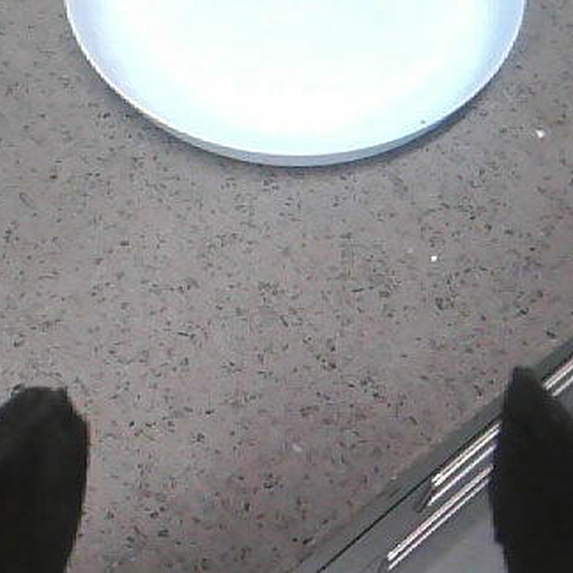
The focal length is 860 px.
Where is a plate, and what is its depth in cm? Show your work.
Pixel: (292, 2)
Opposite edges: (68, 17), (522, 17)
Apparent size = 522 - 68 = 454 px
Physical size: about 17.8 cm
Depth = focal length * physical size / apparent size = 860 * 17.8 / 454 = 33.7 cm
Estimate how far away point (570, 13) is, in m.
0.369
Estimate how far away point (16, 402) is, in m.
0.106
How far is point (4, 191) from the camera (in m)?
0.320
